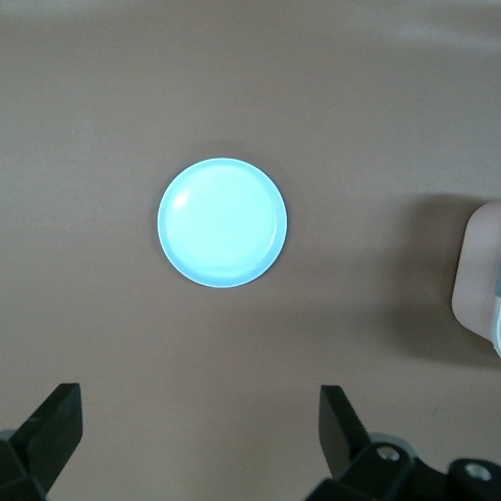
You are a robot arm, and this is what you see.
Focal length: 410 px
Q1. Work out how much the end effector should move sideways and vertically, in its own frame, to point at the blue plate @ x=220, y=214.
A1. right by 2mm, up by 83mm

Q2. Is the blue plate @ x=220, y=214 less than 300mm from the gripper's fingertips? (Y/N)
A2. N

